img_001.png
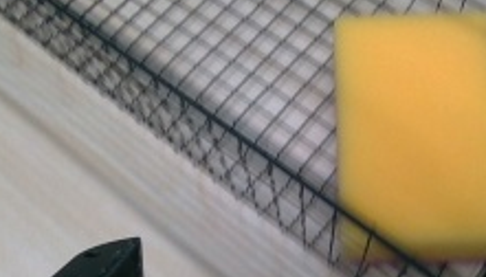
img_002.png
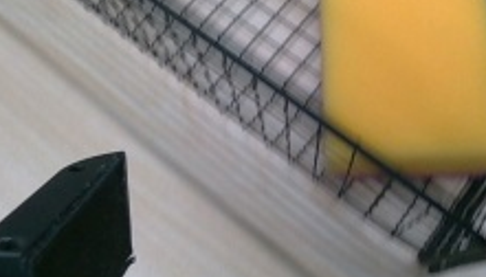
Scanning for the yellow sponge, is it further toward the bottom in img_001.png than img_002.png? yes
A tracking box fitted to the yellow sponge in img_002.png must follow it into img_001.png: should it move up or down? down
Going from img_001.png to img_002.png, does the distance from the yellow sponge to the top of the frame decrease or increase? decrease
